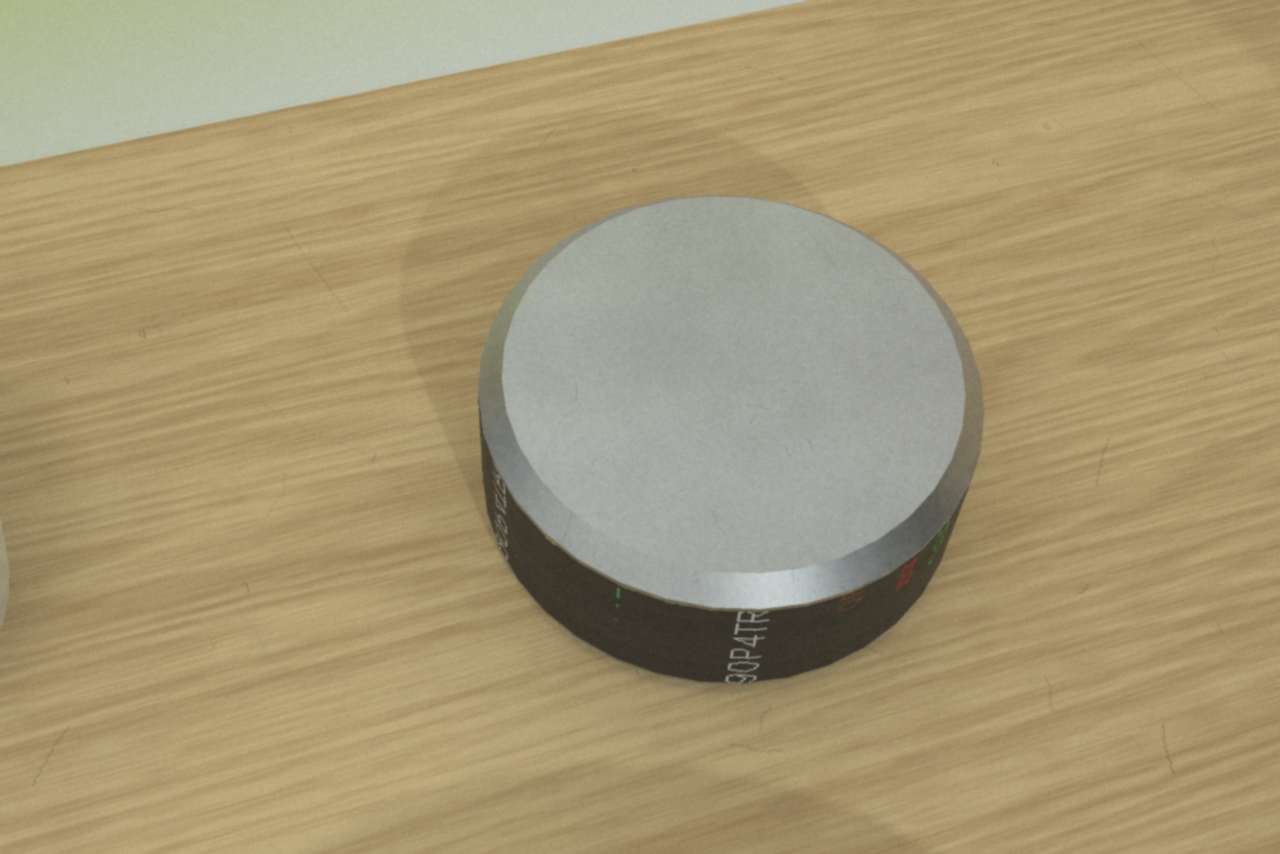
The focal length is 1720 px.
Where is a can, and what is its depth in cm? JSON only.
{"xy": [726, 437], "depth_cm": 27.9}
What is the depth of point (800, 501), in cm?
27.2
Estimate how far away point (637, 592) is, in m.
0.268
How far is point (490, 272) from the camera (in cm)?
34.1
